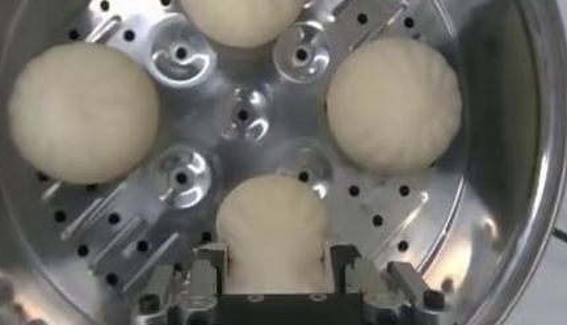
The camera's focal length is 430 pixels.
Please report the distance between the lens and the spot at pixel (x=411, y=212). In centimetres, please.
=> around 26.7 cm
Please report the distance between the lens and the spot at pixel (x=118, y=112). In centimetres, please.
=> around 20.6 cm
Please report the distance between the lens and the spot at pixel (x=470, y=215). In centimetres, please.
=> around 23.5 cm
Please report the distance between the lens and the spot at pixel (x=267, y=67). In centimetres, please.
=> around 24.3 cm
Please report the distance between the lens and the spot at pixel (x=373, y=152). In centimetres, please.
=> around 22.3 cm
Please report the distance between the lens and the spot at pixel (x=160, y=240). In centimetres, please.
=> around 25.5 cm
